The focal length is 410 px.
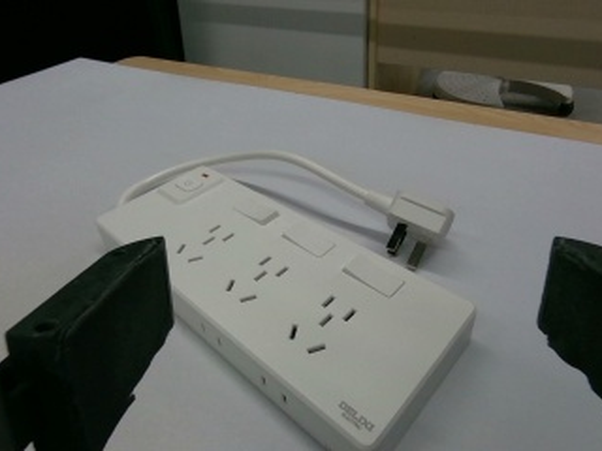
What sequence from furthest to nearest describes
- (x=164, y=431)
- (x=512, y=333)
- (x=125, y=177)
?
(x=125, y=177) > (x=512, y=333) > (x=164, y=431)

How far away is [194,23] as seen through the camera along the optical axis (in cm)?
173.4

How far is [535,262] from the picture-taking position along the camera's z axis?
0.23m

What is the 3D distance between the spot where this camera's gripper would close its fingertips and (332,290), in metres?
0.09

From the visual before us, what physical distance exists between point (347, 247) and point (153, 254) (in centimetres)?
14.6

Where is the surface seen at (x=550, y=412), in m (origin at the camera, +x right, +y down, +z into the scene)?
(0.105, 0.079, 0.166)

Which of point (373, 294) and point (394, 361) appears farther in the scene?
point (373, 294)

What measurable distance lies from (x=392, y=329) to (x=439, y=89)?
1.85 m

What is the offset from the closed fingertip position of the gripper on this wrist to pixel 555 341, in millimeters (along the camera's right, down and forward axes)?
(42, 19, -26)

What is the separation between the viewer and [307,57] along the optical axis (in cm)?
156.5

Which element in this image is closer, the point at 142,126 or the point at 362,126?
the point at 362,126

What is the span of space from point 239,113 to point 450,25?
1151 mm

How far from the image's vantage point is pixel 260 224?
24.1cm

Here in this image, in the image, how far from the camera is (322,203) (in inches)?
11.69

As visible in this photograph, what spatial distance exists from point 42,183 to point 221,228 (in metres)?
0.20

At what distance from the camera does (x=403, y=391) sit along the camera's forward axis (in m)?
0.15

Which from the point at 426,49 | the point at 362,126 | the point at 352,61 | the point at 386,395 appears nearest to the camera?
the point at 386,395

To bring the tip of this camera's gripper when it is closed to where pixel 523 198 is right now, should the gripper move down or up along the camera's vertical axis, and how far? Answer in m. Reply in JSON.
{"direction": "up", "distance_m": 0.026}

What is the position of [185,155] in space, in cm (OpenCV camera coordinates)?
(-10.3, -6.3, 37.1)

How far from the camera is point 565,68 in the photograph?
1.20 m

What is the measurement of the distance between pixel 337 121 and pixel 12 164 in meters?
0.30

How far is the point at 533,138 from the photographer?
35.1cm

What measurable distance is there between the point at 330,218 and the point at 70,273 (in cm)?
16.8

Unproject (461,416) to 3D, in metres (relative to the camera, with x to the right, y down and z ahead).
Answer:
(0.068, 0.080, 0.169)

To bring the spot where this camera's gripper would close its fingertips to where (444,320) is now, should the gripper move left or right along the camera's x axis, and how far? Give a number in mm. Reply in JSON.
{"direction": "right", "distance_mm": 50}

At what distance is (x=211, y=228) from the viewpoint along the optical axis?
24.2 cm
